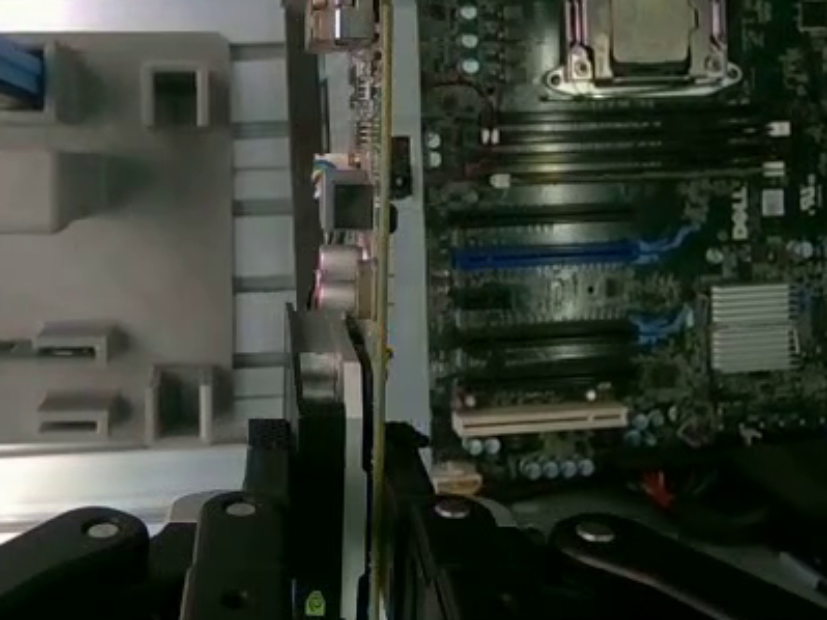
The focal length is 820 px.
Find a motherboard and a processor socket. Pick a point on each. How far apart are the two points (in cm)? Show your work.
Motherboard: pixel (662, 57), depth ≈ 40.5 cm
Processor socket: pixel (643, 9), depth ≈ 40.4 cm
Difference in the image plane ≈ 2.5 cm
Depth difference = 40.5 - 40.4 = 0.1 cm
Distance = √(difference in the image plane² + depth difference²) = √(2.5² + 0.1²) = 2.5 cm
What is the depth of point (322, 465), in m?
0.132
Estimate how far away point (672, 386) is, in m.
0.419
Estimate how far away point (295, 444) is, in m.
0.135
